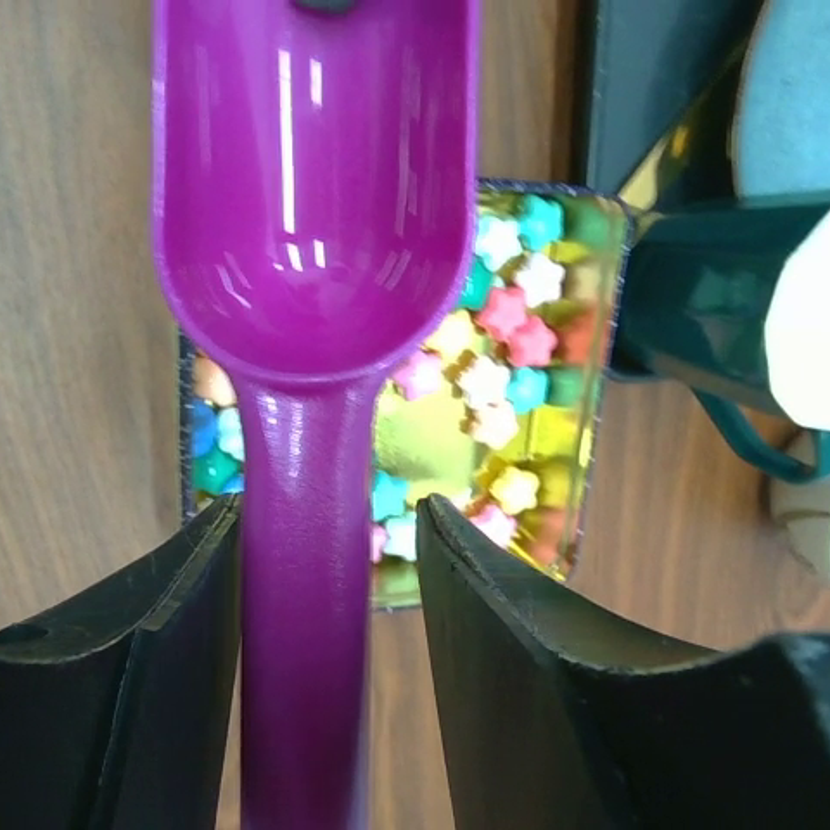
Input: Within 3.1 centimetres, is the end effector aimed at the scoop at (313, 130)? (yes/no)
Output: no
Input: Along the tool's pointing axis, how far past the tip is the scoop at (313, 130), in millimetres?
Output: 51
